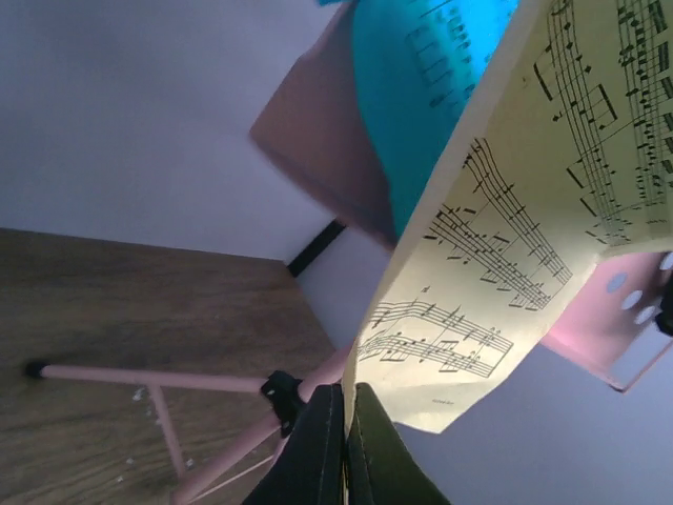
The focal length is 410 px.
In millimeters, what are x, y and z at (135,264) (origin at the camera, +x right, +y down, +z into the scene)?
(-355, 15, 707)

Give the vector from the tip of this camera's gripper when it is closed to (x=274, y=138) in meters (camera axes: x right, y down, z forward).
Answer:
(-0.024, -0.077, 0.054)

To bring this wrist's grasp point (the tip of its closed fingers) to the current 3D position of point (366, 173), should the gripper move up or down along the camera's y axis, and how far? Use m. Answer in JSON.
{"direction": "up", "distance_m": 0.065}

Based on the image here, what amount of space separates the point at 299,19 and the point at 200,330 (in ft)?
1.692

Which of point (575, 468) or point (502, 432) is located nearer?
point (575, 468)

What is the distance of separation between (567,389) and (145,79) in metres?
0.863

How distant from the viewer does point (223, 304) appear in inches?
31.37

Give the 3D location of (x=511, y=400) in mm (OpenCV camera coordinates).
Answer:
(339, 286, 813)

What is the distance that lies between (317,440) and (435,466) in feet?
3.058

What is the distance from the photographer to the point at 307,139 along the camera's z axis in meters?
0.149

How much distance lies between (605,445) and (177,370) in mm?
742

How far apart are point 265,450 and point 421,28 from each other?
63.5 cm

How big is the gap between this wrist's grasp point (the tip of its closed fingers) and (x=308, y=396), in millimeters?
284

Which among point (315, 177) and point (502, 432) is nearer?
point (315, 177)

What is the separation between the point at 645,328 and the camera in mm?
362

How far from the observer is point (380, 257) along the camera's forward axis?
1.004m

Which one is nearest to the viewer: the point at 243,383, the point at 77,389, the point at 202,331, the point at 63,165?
the point at 243,383

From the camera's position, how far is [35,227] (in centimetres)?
60.6

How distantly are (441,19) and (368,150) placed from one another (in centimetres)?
5.1

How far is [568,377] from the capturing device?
0.766 m

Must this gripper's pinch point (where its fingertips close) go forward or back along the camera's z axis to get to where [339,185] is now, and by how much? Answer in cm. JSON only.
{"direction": "forward", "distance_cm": 5.7}

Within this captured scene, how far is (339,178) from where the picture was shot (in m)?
0.152

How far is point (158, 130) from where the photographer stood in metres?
0.595

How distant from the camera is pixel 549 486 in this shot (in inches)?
29.97

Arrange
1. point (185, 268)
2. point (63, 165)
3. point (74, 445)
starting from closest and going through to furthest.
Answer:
point (74, 445)
point (63, 165)
point (185, 268)

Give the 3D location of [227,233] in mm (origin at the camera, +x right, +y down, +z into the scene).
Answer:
(-238, -49, 868)
